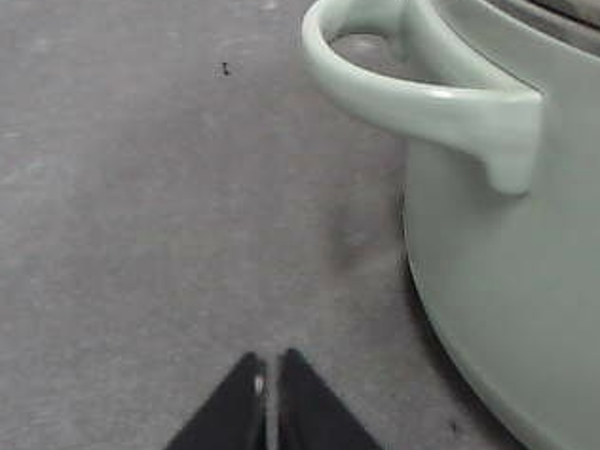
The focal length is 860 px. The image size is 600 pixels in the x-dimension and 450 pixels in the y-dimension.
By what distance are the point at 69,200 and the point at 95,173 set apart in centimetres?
2.2

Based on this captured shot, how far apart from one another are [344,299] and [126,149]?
0.496 feet

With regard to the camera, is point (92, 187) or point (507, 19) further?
point (92, 187)

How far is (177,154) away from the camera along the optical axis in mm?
404

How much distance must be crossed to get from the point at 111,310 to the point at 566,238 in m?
0.19

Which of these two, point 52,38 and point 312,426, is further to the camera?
point 52,38

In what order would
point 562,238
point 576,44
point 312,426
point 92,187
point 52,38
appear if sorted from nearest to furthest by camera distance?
point 312,426
point 576,44
point 562,238
point 92,187
point 52,38

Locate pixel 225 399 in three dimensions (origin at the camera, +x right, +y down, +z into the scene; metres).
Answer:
(-0.010, 0.022, 0.111)

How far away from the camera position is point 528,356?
214mm

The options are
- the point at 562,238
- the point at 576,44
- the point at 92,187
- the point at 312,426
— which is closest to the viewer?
the point at 312,426

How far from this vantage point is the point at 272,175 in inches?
15.16

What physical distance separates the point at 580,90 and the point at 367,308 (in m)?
0.16

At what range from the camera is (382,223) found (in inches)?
13.86

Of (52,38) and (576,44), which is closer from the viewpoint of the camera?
(576,44)

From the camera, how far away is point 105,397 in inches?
11.32

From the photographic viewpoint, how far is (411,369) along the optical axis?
0.29 meters

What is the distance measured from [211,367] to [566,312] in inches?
5.41

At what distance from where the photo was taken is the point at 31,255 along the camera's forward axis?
35.0 cm

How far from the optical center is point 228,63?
47.9 centimetres

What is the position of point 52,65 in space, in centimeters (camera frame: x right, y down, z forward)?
(-14.3, -9.2, 49.1)

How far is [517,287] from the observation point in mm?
205

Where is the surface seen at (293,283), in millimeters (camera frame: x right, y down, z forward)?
(-3, 22, 327)

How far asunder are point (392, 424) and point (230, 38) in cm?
29.8
